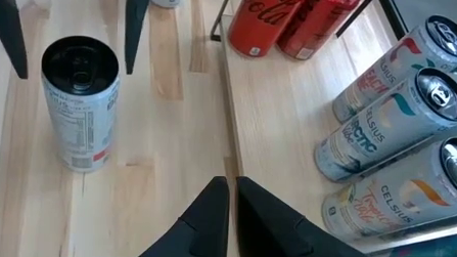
**Question:** If you covered the half of the photo that doesn't show the tall can at pixel (79,58), which half would stay visible, right or left?
A. left
B. right
**Answer:** A.

**Question:** To stop the tall can at pixel (79,58) from being pushed sideways into the slim can at pixel (422,108), which side of the tall can at pixel (79,58) should a stopper go on, right or left, as the camera sees it?
A. right
B. left
**Answer:** A.

